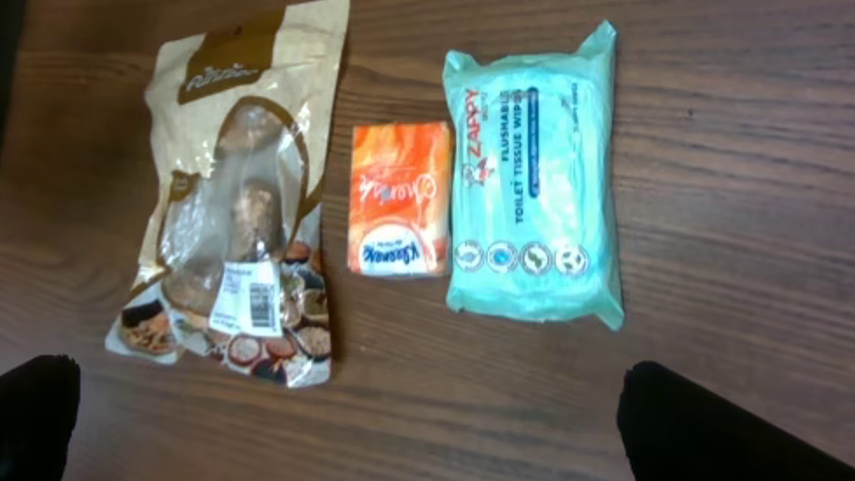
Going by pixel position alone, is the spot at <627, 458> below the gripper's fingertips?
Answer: Yes.
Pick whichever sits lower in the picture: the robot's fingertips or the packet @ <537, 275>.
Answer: The robot's fingertips.
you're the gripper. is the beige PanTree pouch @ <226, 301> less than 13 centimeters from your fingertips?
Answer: No.
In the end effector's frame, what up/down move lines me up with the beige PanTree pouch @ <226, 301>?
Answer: 12.5 centimeters down.
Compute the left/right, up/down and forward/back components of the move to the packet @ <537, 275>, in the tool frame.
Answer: 8.2 centimeters right, 7.2 centimeters down, 14.0 centimeters forward.
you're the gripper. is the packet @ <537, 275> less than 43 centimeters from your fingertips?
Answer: Yes.
